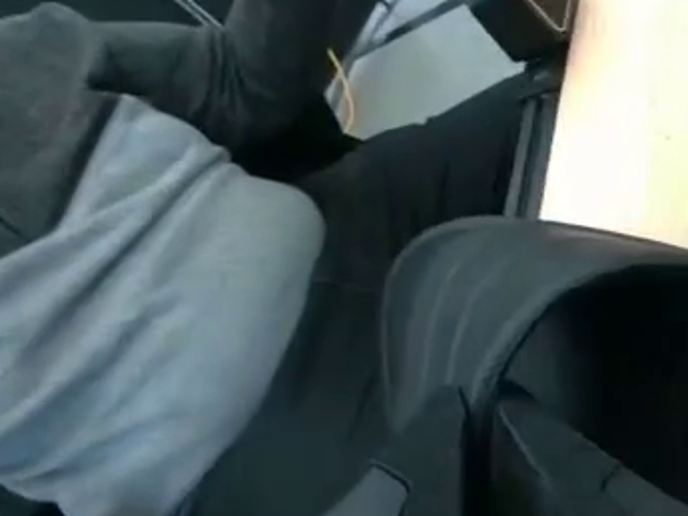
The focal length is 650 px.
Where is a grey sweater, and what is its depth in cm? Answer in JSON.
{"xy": [58, 305], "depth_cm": 51.9}
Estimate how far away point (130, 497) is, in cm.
58.0
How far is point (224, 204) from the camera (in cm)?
61.3
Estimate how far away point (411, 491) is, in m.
0.067
